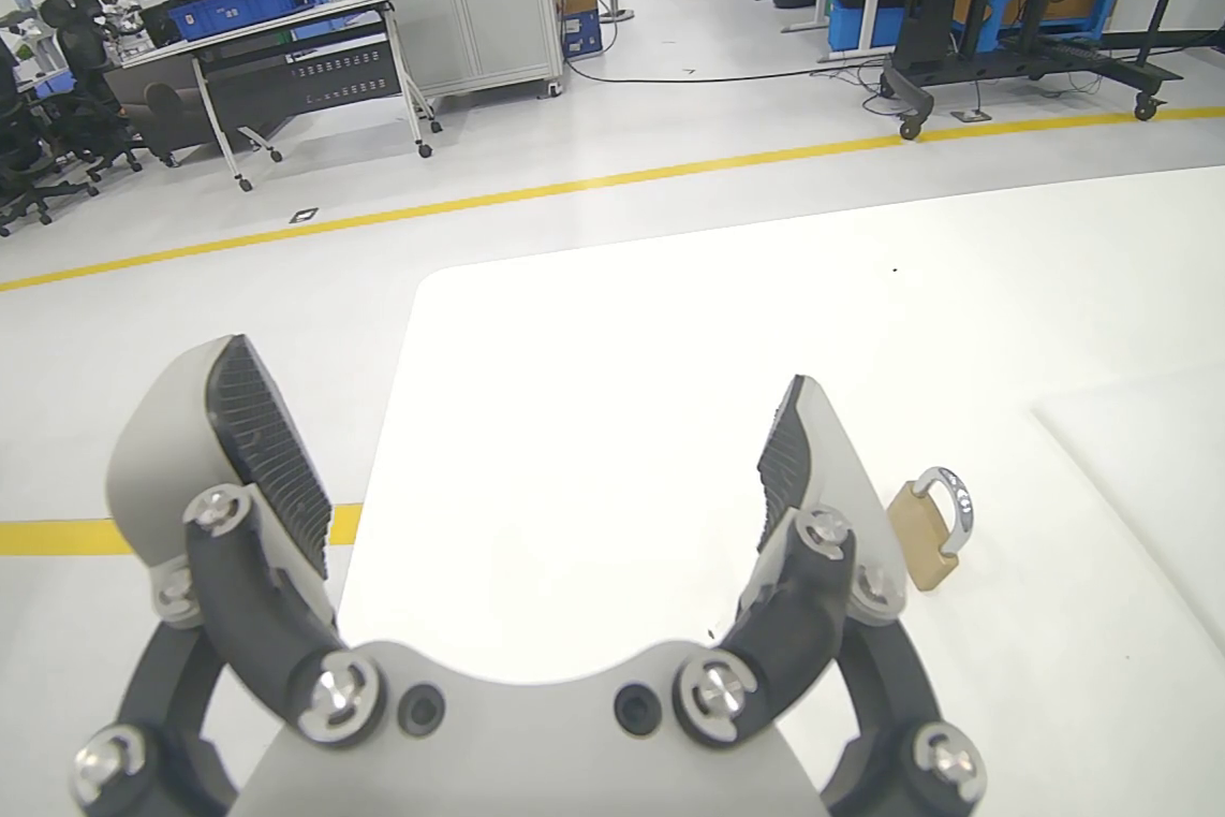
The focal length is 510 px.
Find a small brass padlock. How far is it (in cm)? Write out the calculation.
Position in the image: (931, 531)
Edges: (918, 478), (953, 570)
Span in pixels = √((953 - 918)² + (570 - 478)²) = 98 px
Physical span ≈ 4.7 cm
Depth = focal length × physical span / span in pixels = 510 × 4.7 / 98 = 24.5 cm
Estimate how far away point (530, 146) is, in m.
2.50
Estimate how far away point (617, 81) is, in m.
2.91
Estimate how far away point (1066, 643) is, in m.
0.22
